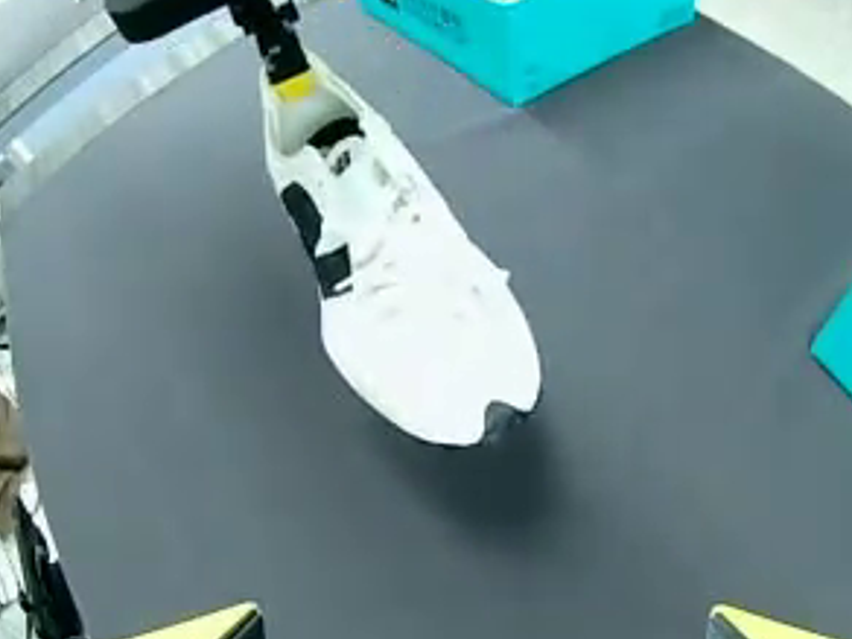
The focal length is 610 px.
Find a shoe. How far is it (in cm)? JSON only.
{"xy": [427, 334], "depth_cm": 34.4}
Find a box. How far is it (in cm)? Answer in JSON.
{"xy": [523, 42], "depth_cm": 55.1}
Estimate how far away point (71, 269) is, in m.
0.634
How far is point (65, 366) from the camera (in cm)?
57.1
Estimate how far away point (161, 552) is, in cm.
46.9
